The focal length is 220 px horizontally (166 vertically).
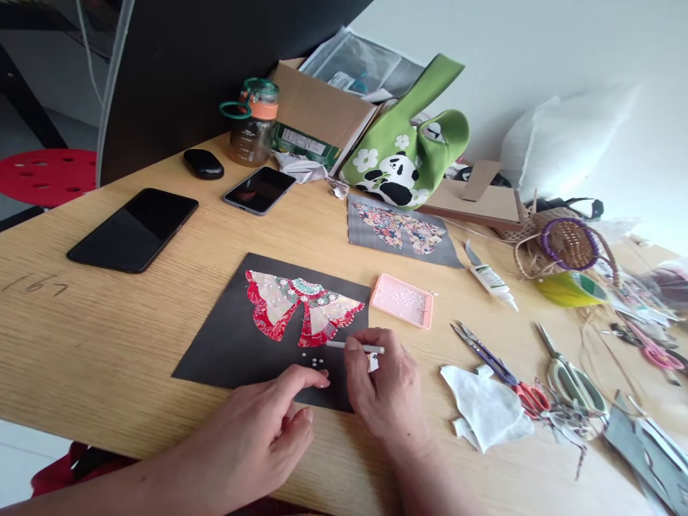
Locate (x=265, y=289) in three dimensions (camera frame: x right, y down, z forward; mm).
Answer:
(-103, 55, 282)

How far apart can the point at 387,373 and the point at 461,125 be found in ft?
2.078

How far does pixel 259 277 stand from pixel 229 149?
36.4cm

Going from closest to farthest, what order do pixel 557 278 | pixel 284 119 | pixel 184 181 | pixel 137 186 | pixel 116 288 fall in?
pixel 116 288, pixel 137 186, pixel 184 181, pixel 284 119, pixel 557 278

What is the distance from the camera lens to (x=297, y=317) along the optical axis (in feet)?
0.923

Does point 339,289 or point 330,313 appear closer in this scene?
point 330,313

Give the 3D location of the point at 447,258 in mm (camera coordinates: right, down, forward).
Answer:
(210, 0, 519)

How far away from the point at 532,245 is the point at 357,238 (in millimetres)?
535

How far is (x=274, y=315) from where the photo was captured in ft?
0.883

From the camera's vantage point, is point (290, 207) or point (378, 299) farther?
point (290, 207)

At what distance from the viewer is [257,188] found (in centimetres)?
52.9

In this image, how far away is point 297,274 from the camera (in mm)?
318

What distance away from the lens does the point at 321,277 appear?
0.335m

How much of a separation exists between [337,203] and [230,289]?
1.043 ft

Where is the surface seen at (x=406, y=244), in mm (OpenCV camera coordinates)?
(123, -37, 490)

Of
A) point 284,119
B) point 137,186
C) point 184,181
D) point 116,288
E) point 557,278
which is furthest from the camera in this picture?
point 557,278

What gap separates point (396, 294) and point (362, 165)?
346mm

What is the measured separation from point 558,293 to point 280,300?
630 millimetres

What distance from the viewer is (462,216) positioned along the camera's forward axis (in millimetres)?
558

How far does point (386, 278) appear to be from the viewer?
0.390 metres

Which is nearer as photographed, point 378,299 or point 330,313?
point 330,313

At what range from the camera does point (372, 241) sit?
447mm

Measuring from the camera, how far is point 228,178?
14.69 inches
